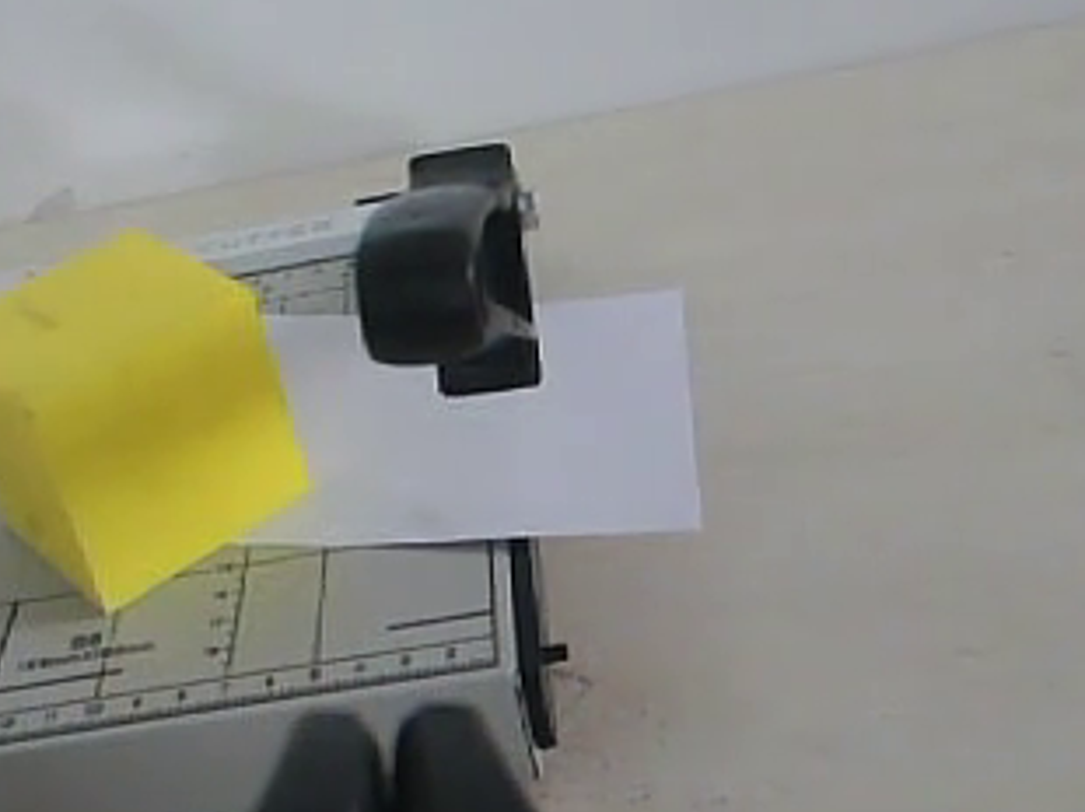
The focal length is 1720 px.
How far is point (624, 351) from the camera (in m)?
0.453
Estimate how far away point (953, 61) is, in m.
0.649
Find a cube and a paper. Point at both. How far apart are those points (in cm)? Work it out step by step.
Cube: pixel (124, 407), depth ~ 39.2 cm
Paper: pixel (582, 453), depth ~ 41.9 cm
Difference in the image plane ~ 10.8 cm
Depth difference = 41.9 - 39.2 = 2.7 cm
Straight-line distance = sqrt(difference in the image plane**2 + depth difference**2) = sqrt(10.8**2 + 2.7**2) = 11.1 cm
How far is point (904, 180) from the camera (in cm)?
58.0
